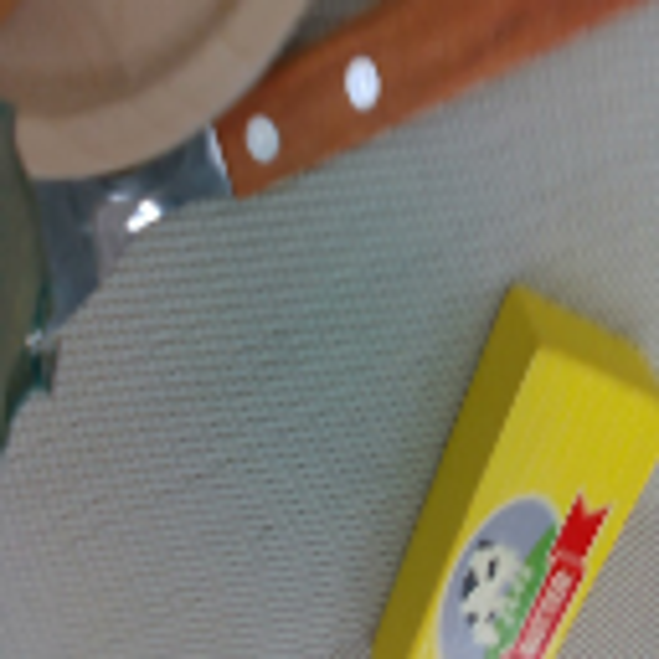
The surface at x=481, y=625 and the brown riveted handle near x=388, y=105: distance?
about 9.0 centimeters
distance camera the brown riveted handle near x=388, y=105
about 11.5 centimeters
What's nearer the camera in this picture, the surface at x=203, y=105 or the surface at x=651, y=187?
the surface at x=203, y=105
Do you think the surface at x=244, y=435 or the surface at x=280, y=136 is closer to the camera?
the surface at x=280, y=136
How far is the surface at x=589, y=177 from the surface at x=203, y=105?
about 7.9 centimeters
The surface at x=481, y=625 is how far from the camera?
about 14.5 centimeters
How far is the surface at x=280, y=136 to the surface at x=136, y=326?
about 4.6 centimeters
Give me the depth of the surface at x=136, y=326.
about 13.6 centimeters
